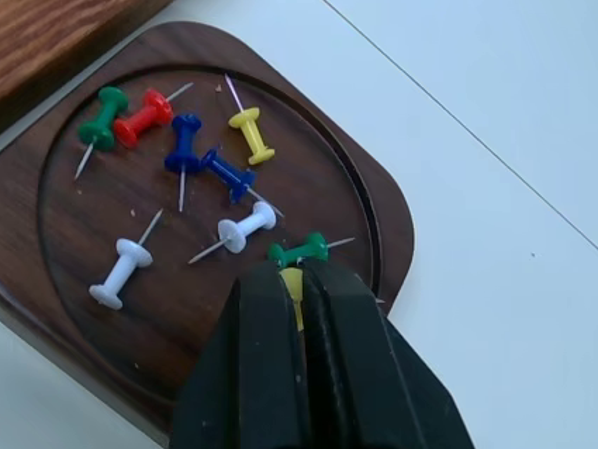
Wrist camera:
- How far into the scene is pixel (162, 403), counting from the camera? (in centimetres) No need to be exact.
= 11
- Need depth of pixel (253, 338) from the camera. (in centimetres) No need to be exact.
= 7
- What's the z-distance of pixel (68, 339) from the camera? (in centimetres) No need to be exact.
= 10
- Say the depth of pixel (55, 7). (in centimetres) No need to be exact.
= 12
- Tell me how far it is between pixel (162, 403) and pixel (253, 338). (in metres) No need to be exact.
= 0.05
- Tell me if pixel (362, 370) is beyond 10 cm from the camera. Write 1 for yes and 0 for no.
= 0
